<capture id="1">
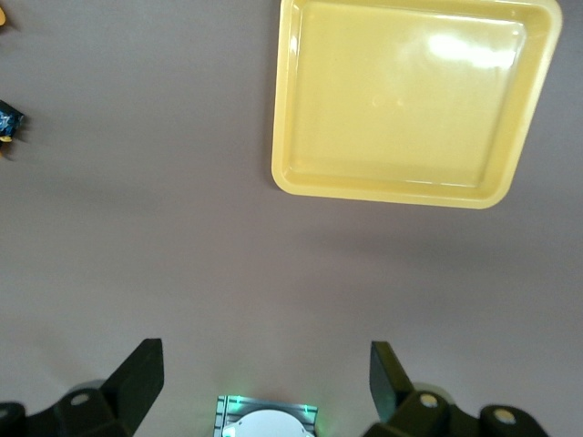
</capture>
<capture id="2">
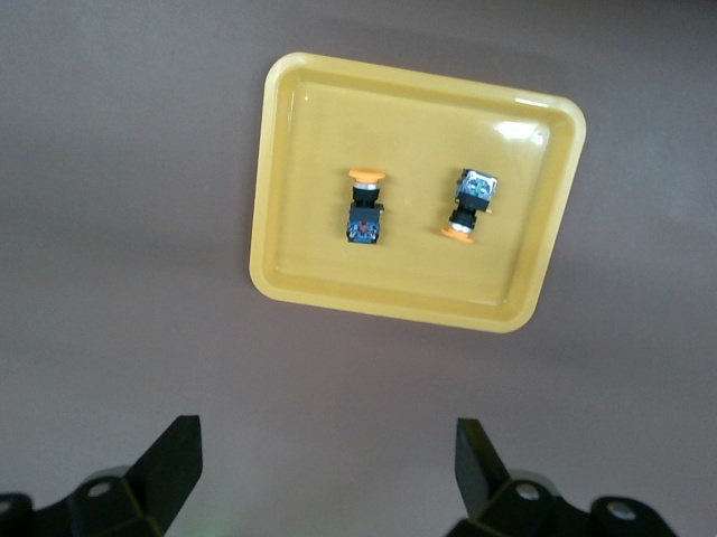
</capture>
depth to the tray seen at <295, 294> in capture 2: 19.8 inches.
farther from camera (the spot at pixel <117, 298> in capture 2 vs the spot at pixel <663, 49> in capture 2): The spot at pixel <117, 298> in capture 2.
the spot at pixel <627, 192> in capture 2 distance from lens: 19.3 inches.
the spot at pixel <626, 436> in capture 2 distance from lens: 23.0 inches.
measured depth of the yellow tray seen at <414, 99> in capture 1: 18.6 inches.
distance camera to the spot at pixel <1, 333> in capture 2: 21.6 inches.
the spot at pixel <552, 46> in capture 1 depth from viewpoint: 16.6 inches.
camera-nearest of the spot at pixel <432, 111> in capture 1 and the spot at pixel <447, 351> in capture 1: The spot at pixel <432, 111> in capture 1.
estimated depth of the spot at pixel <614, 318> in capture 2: 21.1 inches.
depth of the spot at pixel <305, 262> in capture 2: 20.4 inches.
